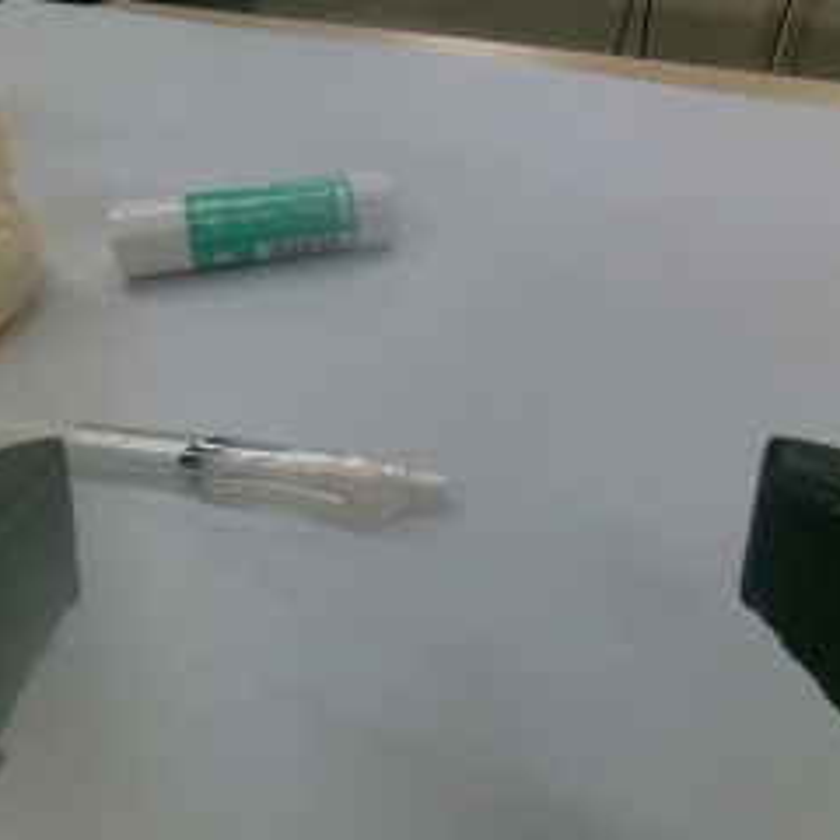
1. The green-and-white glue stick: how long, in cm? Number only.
9.3
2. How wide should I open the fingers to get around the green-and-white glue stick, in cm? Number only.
2.4
